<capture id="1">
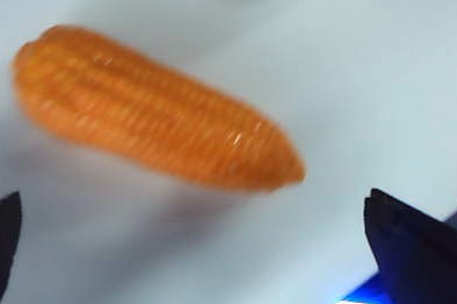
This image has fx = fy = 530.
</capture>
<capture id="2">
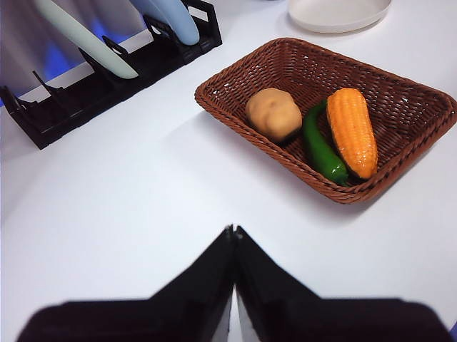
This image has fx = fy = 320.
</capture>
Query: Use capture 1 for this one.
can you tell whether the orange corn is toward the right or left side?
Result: left
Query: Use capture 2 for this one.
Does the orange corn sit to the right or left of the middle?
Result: right
